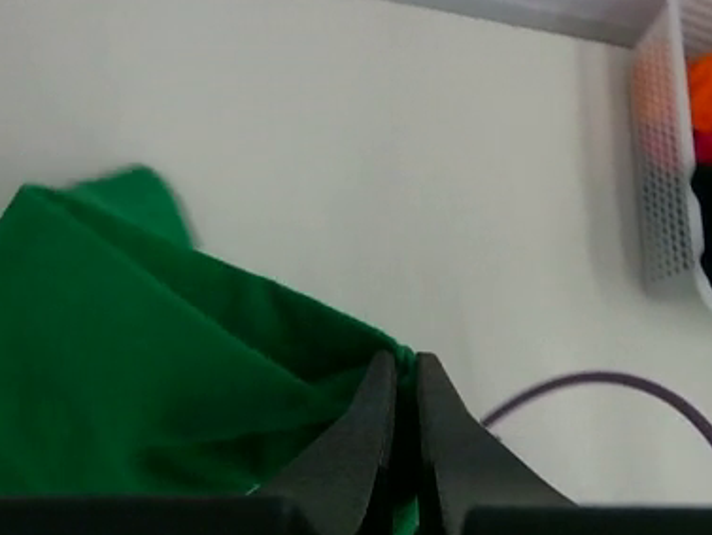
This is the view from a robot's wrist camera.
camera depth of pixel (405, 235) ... 636 mm
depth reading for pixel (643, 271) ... 723 mm
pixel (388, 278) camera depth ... 621 mm
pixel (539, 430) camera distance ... 640 mm
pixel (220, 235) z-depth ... 578 mm
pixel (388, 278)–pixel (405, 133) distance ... 136 mm
